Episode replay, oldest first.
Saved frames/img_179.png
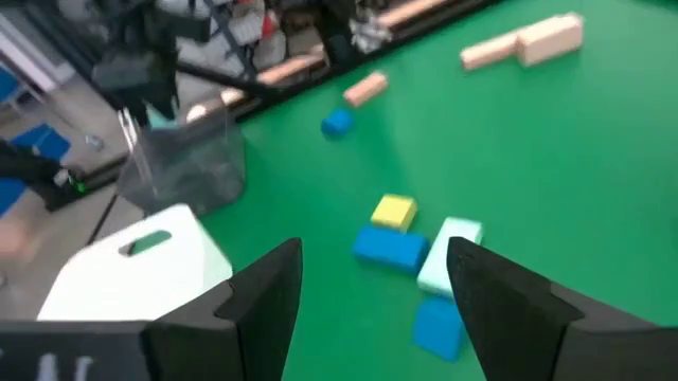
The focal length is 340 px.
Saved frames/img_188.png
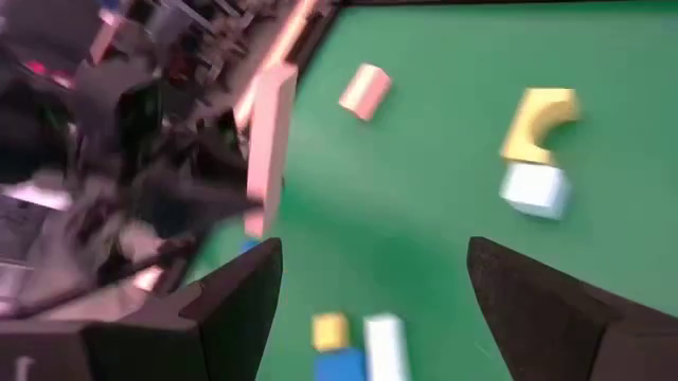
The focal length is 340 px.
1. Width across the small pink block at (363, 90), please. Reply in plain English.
Width-wise, the small pink block at (363, 90) comes in at 4.6 cm.
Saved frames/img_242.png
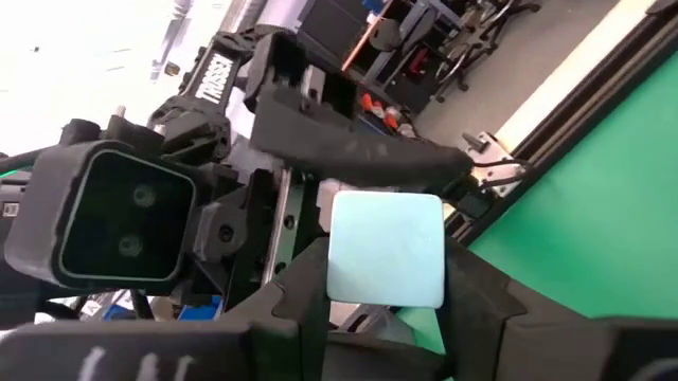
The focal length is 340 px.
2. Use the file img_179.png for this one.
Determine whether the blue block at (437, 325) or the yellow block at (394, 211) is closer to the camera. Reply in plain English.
Of the yellow block at (394, 211) and the blue block at (437, 325), the one nearer the lens is the blue block.
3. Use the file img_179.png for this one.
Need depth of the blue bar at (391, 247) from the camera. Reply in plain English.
The blue bar at (391, 247) sits 28.3 cm from the camera.
